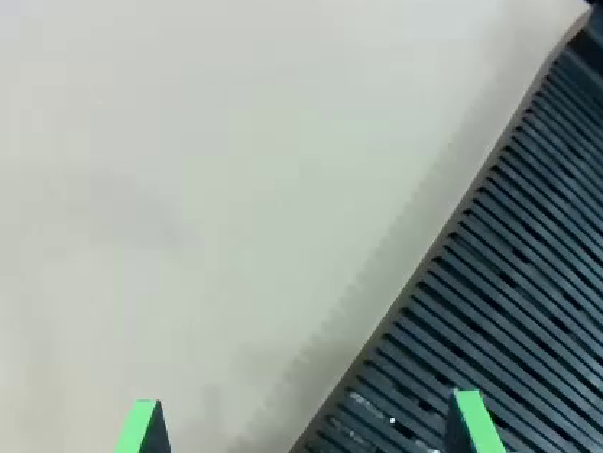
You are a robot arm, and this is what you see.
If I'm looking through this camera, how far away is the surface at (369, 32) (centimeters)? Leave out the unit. 30.5
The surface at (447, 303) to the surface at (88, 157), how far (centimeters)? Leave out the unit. 20.3
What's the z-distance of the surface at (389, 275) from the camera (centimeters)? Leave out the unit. 27.4
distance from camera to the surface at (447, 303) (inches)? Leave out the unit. 10.0
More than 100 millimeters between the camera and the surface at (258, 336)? yep
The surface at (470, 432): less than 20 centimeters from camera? yep
